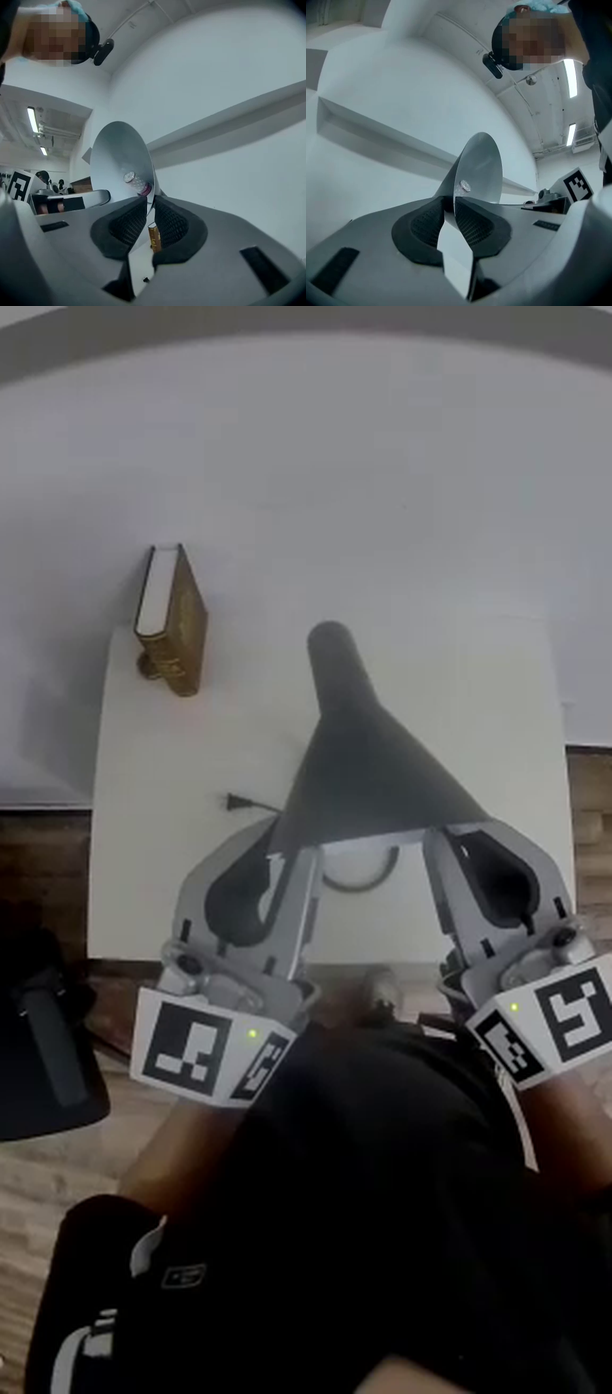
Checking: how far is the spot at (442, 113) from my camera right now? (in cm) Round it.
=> Around 57 cm.
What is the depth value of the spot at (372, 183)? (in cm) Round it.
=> The spot at (372, 183) sits about 34 cm away.
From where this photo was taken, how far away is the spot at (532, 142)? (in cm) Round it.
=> 278 cm from the camera.
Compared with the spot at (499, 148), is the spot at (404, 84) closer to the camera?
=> yep
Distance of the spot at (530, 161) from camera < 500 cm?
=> yep
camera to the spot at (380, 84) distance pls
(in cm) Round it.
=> Close to 32 cm.
